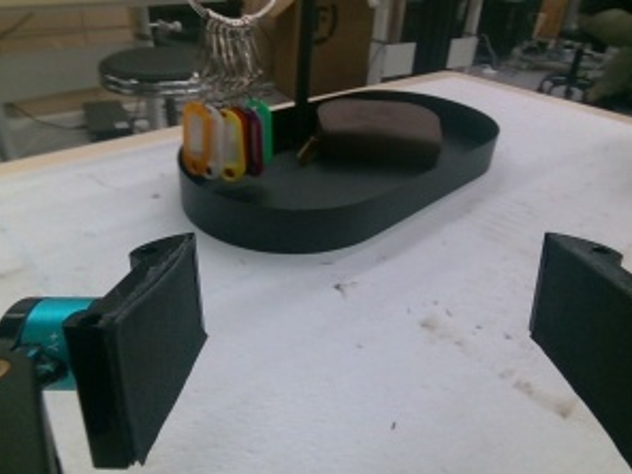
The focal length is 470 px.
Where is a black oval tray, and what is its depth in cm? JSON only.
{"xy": [242, 216], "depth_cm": 26.3}
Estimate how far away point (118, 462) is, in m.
0.07
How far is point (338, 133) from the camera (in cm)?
37.9
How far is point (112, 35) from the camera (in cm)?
162.4
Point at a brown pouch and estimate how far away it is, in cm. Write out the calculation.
Location: (372, 131)
Edges: (320, 126), (441, 137)
Size in the image = sqrt((441 - 320)**2 + (137 - 126)**2) = 121 px
True size ~ 10.1 cm
Depth = focal length * true size / size in the image = 470 * 10.1 / 121 = 39.2 cm
